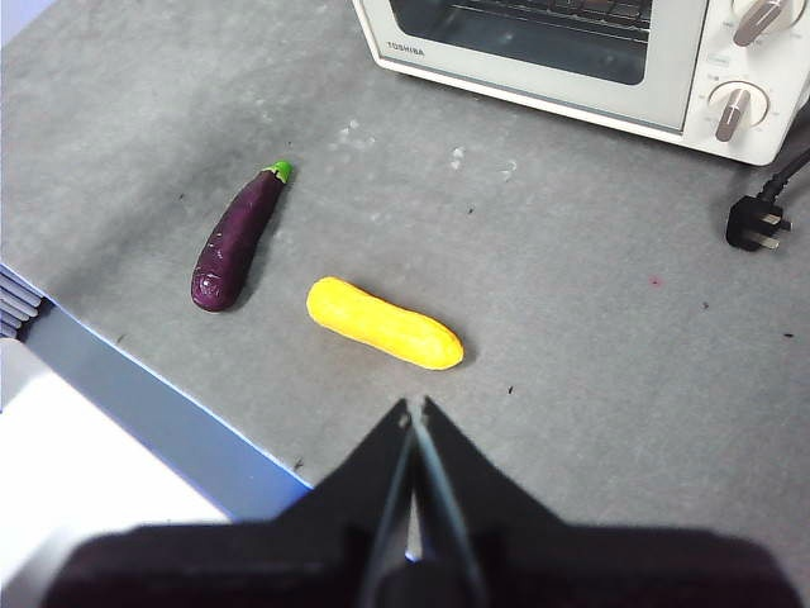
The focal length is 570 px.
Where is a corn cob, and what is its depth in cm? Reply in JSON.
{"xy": [384, 324], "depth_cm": 41.2}
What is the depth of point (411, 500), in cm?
12.3
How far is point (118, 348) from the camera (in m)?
0.50
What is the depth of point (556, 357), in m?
0.40
